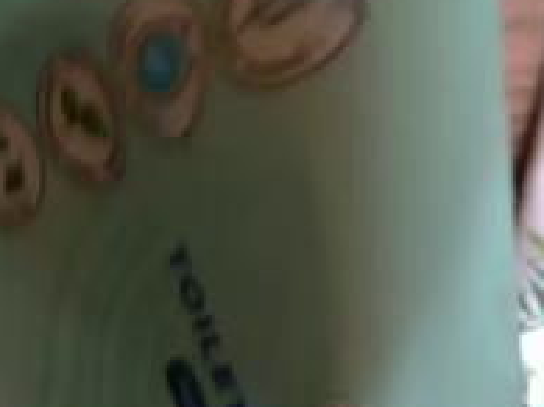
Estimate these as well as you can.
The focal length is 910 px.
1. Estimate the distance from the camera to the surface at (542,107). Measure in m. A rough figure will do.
about 0.23 m
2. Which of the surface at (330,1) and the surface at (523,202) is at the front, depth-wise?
the surface at (330,1)
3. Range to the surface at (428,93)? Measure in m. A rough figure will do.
about 0.08 m
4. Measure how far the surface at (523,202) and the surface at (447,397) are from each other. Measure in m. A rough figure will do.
about 0.16 m
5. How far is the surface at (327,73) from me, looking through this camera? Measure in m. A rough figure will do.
about 0.08 m
